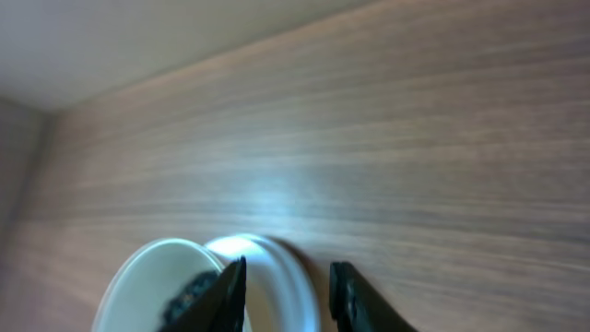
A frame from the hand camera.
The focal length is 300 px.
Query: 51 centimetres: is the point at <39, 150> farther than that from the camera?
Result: yes
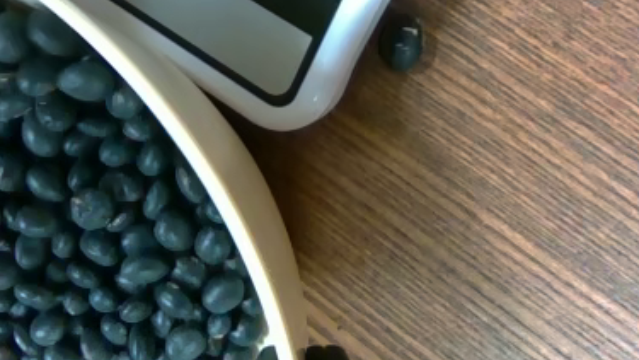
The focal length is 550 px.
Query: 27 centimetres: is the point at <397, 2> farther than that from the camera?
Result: no
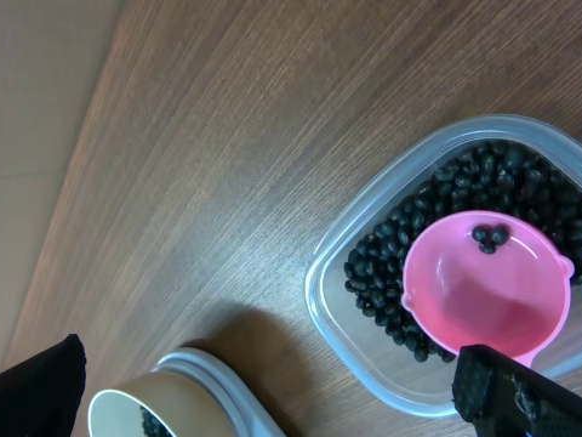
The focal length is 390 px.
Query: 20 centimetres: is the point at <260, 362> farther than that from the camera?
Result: yes
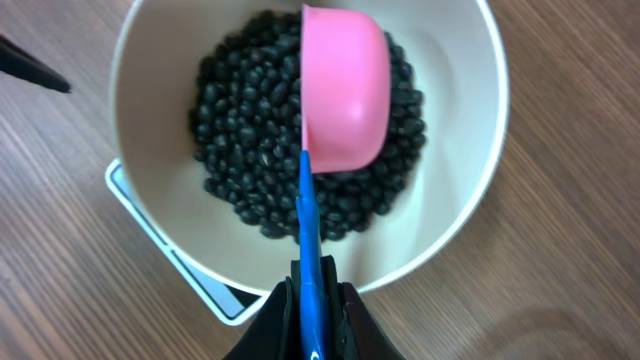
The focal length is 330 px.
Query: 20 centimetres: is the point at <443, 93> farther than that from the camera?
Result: no
